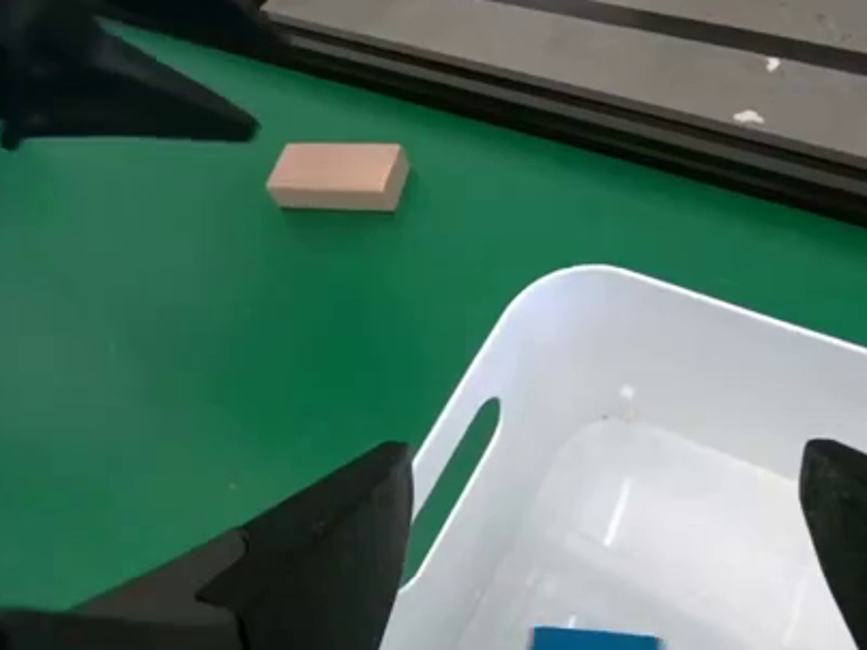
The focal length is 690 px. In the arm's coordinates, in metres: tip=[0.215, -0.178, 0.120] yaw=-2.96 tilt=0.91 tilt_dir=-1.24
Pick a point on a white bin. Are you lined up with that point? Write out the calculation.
White bin: pixel (556, 335)
Spot straight below the gripper: (644, 613)
Error right in the image ≈ -0.017 m
Error up in the image ≈ 0.065 m
Image right, in the arm's axes = (cos(yaw), sin(yaw)) = (cos(-2.96), sin(-2.96)) = (-0.984, -0.181)
Image up, in the arm's axes = (-sin(yaw), cos(yaw)) = (0.181, -0.984)
Move = error right × image right + error up × image up = -0.017 × (-0.984, -0.181) + 0.065 × (0.181, -0.984) = (0.028, -0.061) m
Goal = tip + move = (0.215, -0.178) + (0.028, -0.061) = (0.243, -0.239) m
Distance to move = √(0.028² + (-0.061)²) = 0.067 m
Lined up (within 0.02 m)? 0.067 ≥ 0.02, so no
